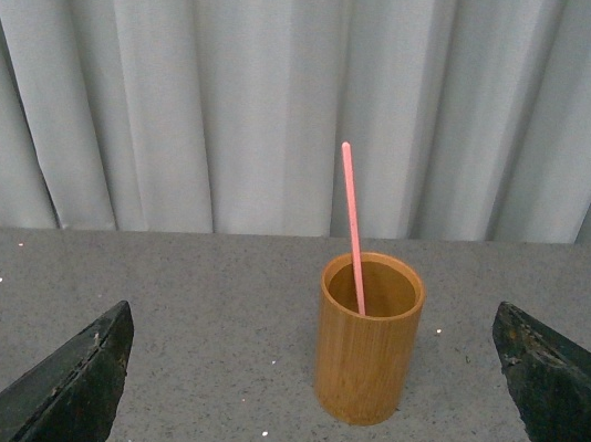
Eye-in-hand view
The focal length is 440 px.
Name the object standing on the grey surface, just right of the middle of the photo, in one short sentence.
It is an orange-brown cup with a thin pink stick in it.
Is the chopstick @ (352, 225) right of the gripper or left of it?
right
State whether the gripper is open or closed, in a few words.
The gripper is open.
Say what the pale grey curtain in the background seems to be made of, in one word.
Fabric
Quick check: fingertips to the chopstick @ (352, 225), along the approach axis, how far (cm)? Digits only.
24.2
